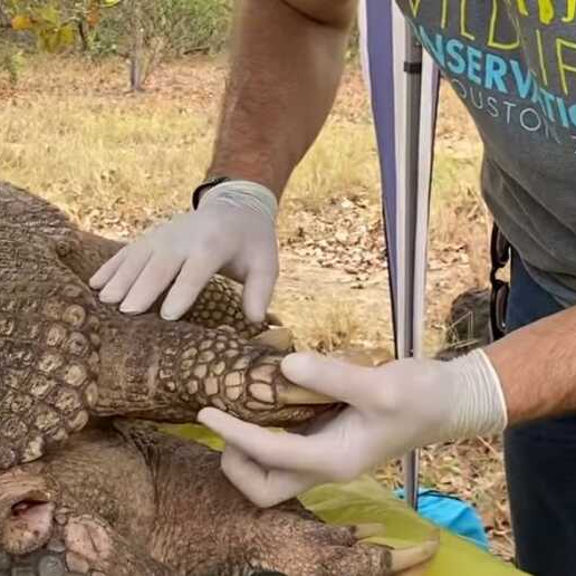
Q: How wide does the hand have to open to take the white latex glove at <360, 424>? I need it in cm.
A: 8.3 cm.
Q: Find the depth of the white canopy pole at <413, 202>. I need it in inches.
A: 80.6 in.
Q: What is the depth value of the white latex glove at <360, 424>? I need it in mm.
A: 1287 mm.
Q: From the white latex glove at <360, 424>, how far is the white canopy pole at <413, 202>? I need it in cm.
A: 79.3 cm.
